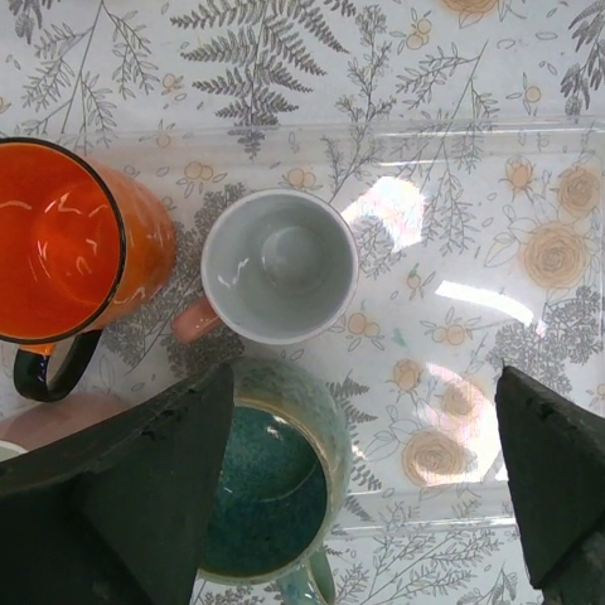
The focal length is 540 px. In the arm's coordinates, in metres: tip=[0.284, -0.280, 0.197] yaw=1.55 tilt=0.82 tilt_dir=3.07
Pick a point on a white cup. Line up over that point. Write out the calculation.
White cup: at (280, 265)
Going straight down, the gripper lands at: (351, 321)
Offset right in the picture: about -0.042 m
Offset up in the picture: about 0.034 m
Picture right, in the arm's axes = (cos(yaw), sin(yaw)) = (cos(1.55), sin(1.55)) = (0.021, 1.000)
Picture up, in the arm's axes = (-sin(yaw), cos(yaw)) = (-1.000, 0.021)
Move = offset right * picture right + offset up * picture up = -0.042 * (0.021, 1.000) + 0.034 * (-1.000, 0.021) = (-0.035, -0.041) m
New position = tip + move = (0.284, -0.280) + (-0.035, -0.041) = (0.249, -0.321) m
Length of the move = sqrt((-0.035)^2 + (-0.041)^2) = 0.054 m
Lined up already (within 0.02 m)? 0.054 >= 0.02, so no
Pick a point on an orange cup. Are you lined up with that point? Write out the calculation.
Orange cup: at (35, 241)
Going straight down, the gripper lands at: (351, 321)
Offset right in the picture: about -0.179 m
Offset up in the picture: about 0.047 m
Picture right, in the arm's axes = (cos(yaw), sin(yaw)) = (cos(1.55), sin(1.55)) = (0.021, 1.000)
Picture up, in the arm's axes = (-sin(yaw), cos(yaw)) = (-1.000, 0.021)
Move = offset right * picture right + offset up * picture up = -0.179 * (0.021, 1.000) + 0.047 * (-1.000, 0.021) = (-0.051, -0.178) m
New position = tip + move = (0.284, -0.280) + (-0.051, -0.178) = (0.233, -0.458) m
Length of the move = sqrt((-0.051)^2 + (-0.178)^2) = 0.185 m
Lined up (within 0.02 m)? 0.185 >= 0.02, so no
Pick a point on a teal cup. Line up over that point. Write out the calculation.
Teal cup: at (275, 484)
Going straight down, the gripper lands at: (351, 321)
Offset right in the picture: about -0.046 m
Offset up in the picture: about -0.099 m
Picture right, in the arm's axes = (cos(yaw), sin(yaw)) = (cos(1.55), sin(1.55)) = (0.021, 1.000)
Picture up, in the arm's axes = (-sin(yaw), cos(yaw)) = (-1.000, 0.021)
Move = offset right * picture right + offset up * picture up = -0.046 * (0.021, 1.000) + (-0.099) * (-1.000, 0.021) = (0.098, -0.048) m
New position = tip + move = (0.284, -0.280) + (0.098, -0.048) = (0.382, -0.328) m
Length of the move = sqrt(0.098^2 + (-0.048)^2) = 0.109 m
Lined up already (within 0.02 m)? 0.109 >= 0.02, so no
